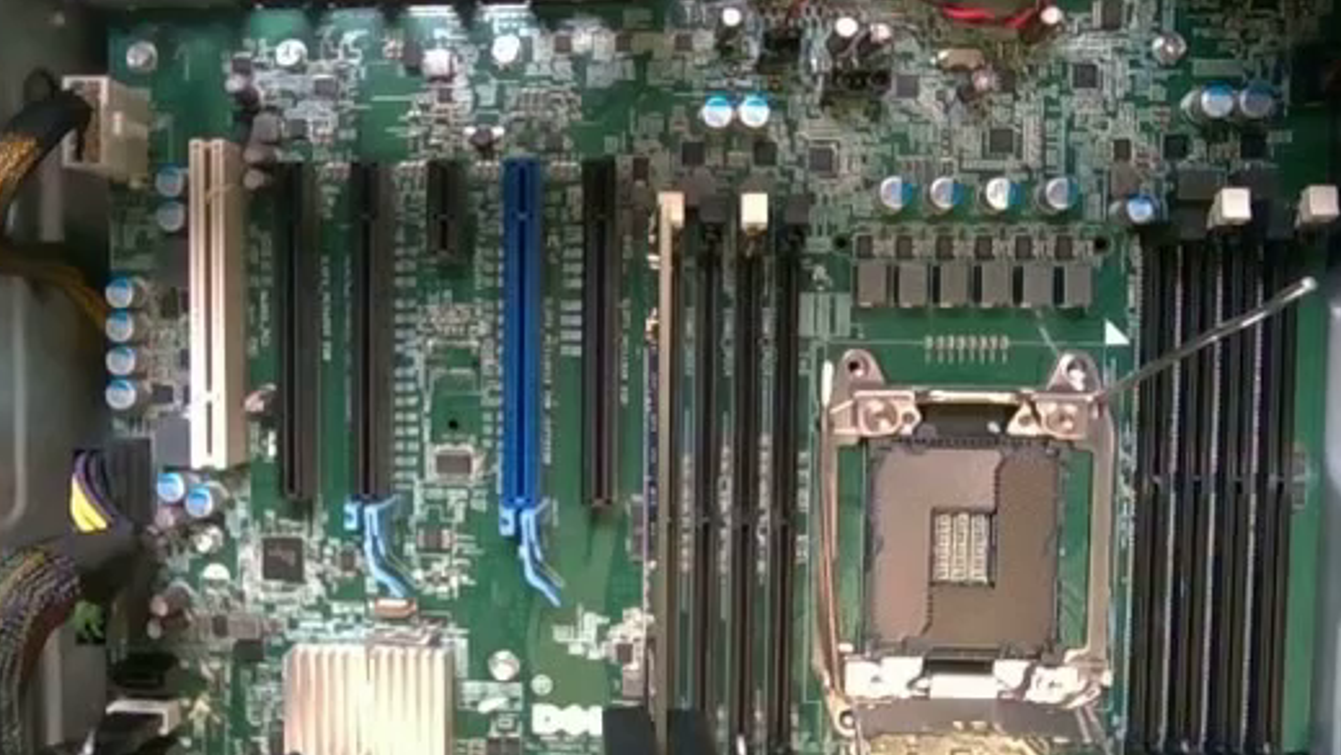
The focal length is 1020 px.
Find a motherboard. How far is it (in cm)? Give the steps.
Position in the image: (577, 363)
Endpoints: (111, 386), (1319, 432)
Size in pixels = √((1319 - 111)² + (432 - 386)²) = 1209 px
Actual size ≈ 31.9 cm
Distance = focal length · actual size / size in pixels = 1020 · 31.9 / 1209 = 26.9 cm
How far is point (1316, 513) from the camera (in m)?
0.261
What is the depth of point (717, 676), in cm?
27.3
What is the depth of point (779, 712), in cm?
27.2
